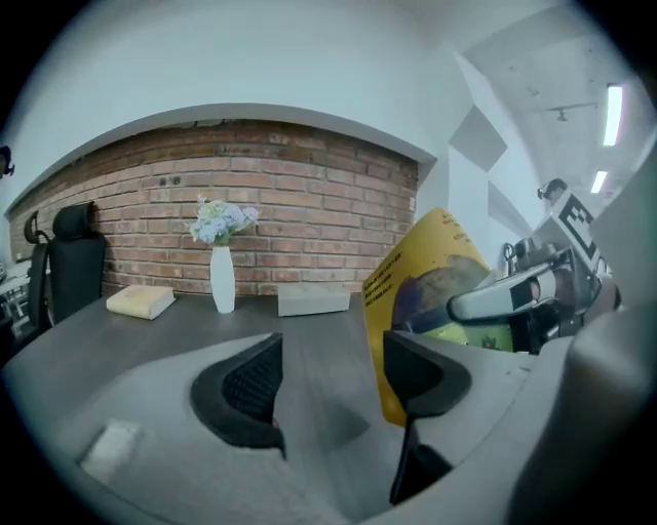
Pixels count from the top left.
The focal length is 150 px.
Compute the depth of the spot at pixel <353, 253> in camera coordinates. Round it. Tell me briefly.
The estimated depth of the spot at pixel <353, 253> from the camera is 67 cm.
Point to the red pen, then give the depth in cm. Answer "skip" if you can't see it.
skip
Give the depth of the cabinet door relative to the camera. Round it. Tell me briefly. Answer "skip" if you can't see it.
skip
